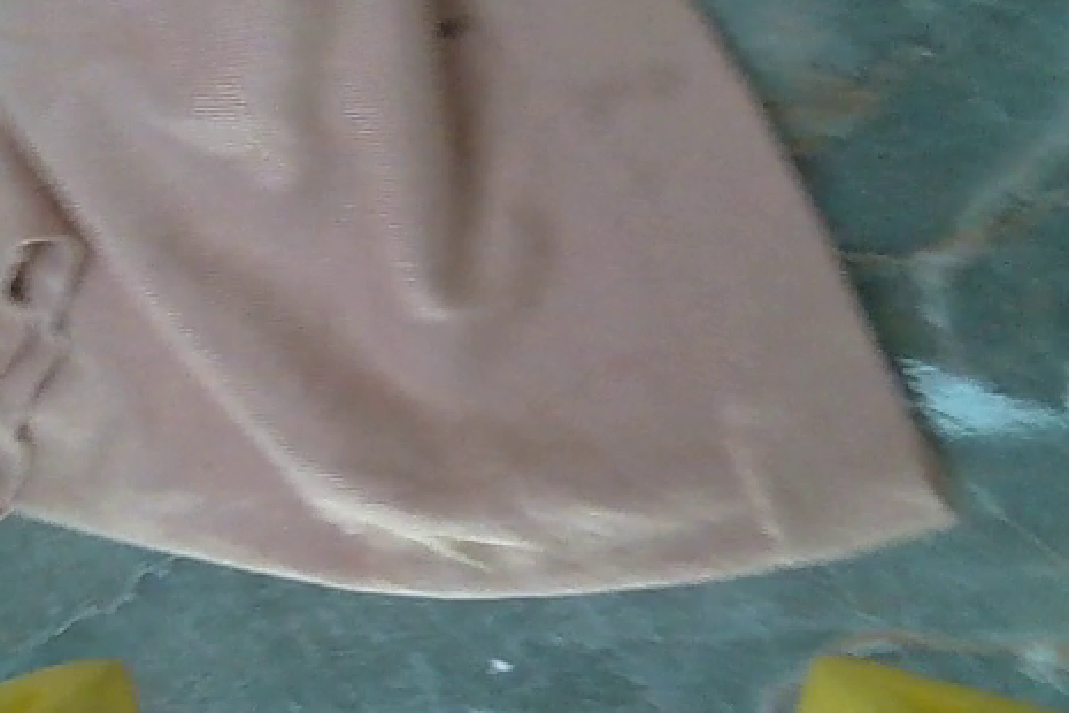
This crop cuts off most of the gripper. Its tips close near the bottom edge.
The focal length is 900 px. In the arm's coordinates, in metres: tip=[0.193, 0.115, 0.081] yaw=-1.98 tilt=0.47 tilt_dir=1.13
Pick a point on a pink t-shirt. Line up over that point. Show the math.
Pink t-shirt: pixel (408, 233)
Going straight down, the gripper lands at: (645, 429)
Gap right in the picture ≈ -0.036 m
Gap up in the picture ≈ 0.030 m
Picture right, in the arm's axes = (cos(yaw), sin(yaw)) = (cos(-1.98), sin(-1.98)) = (-0.398, -0.917)
Picture up, in the arm's axes = (-sin(yaw), cos(yaw)) = (0.917, -0.398)
Move = gap right * picture right + gap up * picture up = -0.036 * (-0.398, -0.917) + 0.030 * (0.917, -0.398) = (0.042, 0.021) m
Target = tip + move = (0.193, 0.115) + (0.042, 0.021) = (0.235, 0.136) m
Distance to move = sqrt(0.042^2 + 0.021^2) = 0.047 m
Lined up to begin with (within 0.02 m)? 0.047 >= 0.02, so no
